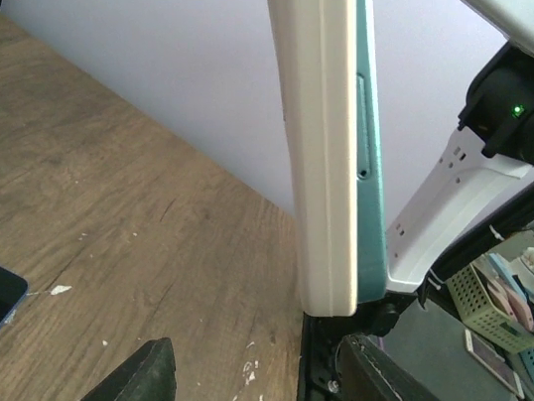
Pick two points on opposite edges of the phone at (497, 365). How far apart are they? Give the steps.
Physical size ≈ 16.3 cm
Edge pixels: (464, 336), (522, 388)
Size in pixels = sqrt((522 - 464)^2 + (388 - 336)^2) = 78 px
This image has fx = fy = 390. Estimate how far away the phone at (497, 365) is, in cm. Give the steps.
Depth = focal length * physical size / size in pixels = 390 * 16.3 / 78 = 81.5 cm
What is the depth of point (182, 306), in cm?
45.5
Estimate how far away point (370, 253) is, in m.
0.078
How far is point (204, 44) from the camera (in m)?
0.687
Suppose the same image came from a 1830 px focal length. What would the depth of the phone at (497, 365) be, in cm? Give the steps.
Depth = focal length * physical size / size in pixels = 1830 * 16.3 / 78 = 382.4 cm
